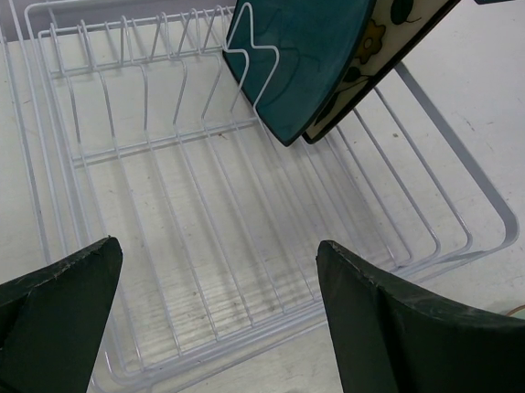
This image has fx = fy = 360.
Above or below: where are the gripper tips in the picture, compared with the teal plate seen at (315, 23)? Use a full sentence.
In the picture, the gripper tips are below the teal plate seen at (315, 23).
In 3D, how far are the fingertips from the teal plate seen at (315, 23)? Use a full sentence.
The gap between the jaw tips and the teal plate seen at (315, 23) is about 238 mm.
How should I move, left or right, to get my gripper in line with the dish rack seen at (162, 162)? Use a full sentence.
In this image, the dish rack sits on the gripper's left.
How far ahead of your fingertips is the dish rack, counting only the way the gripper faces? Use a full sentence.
The along-axis distance from the fingertips to the dish rack works out to 176 mm.
